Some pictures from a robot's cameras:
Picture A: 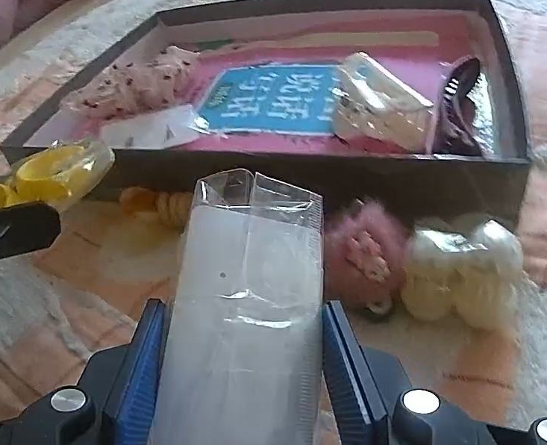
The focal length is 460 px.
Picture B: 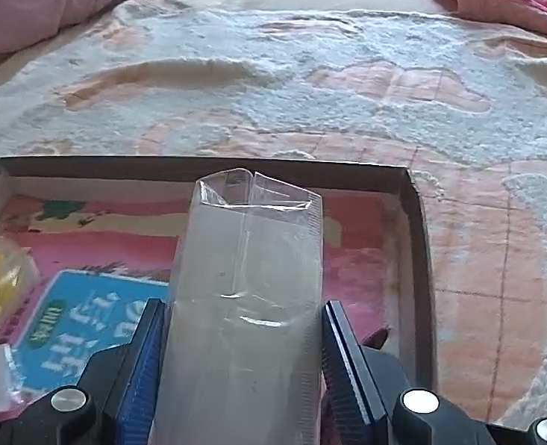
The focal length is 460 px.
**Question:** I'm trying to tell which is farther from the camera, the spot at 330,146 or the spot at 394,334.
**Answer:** spot at 330,146

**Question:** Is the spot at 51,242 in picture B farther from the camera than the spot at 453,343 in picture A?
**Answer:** yes

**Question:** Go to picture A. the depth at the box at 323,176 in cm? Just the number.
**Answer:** 19.1

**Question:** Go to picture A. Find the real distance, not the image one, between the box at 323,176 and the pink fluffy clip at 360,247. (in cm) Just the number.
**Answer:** 4.4

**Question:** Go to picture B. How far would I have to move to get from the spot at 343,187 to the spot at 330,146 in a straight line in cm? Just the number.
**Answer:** 8.6

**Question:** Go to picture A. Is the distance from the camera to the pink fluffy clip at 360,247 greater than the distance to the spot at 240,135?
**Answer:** no

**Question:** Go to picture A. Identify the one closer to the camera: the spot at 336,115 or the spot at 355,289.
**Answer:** spot at 355,289

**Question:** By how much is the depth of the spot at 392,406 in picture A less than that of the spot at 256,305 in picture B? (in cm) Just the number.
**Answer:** 3.5

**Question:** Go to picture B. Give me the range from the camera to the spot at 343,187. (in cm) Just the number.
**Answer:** 27.3

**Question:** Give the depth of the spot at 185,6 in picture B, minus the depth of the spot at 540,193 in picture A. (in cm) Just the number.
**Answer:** 52.8

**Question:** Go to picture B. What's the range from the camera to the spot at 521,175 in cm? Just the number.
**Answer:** 30.8

